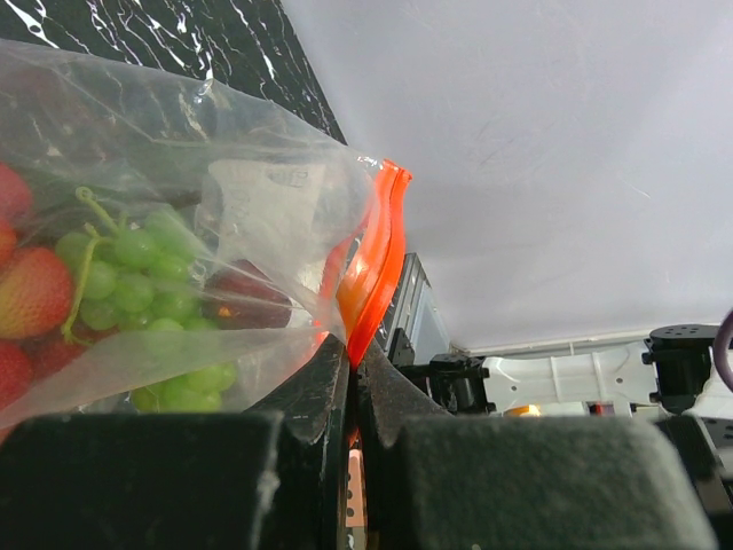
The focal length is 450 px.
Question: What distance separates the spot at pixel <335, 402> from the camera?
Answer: 8.5cm

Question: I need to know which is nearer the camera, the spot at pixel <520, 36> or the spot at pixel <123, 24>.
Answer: The spot at pixel <123, 24>

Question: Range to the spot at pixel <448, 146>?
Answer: 71.8cm

